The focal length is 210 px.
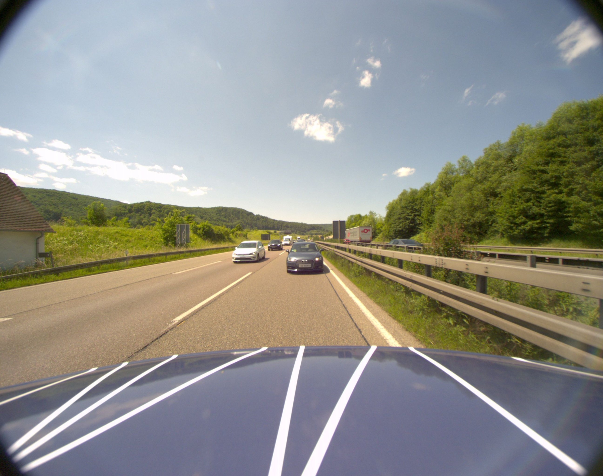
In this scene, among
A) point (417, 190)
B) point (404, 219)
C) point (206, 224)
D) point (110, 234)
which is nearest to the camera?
point (110, 234)

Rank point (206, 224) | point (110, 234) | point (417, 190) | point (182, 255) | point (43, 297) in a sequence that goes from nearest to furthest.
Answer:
point (43, 297) < point (182, 255) < point (110, 234) < point (206, 224) < point (417, 190)

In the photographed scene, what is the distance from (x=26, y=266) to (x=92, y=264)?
678cm

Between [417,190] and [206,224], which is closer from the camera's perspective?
[206,224]

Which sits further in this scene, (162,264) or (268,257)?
(268,257)

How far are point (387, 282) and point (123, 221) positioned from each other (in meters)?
46.4

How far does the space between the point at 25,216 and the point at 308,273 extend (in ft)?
65.1

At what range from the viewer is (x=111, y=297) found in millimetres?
6728

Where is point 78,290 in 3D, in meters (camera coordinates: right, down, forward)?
(-8.47, 1.90, 7.98)

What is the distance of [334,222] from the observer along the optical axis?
23.3 m

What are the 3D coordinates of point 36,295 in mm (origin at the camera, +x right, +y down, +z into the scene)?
(-9539, 1964, 7586)

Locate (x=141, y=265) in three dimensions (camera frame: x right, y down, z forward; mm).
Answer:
(-11307, 1761, 14868)

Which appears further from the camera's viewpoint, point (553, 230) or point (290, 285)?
point (553, 230)

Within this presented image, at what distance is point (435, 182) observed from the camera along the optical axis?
47111 mm

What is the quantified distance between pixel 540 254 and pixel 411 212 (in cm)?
3163

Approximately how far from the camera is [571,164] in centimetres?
1838

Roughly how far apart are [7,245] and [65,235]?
12573 mm

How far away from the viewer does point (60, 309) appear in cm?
565

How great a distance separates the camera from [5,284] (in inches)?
323

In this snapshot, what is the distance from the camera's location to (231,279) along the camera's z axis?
30.2 ft

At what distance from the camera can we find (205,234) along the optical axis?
3890 centimetres

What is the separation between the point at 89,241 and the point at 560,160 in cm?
4877

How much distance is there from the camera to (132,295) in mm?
7005
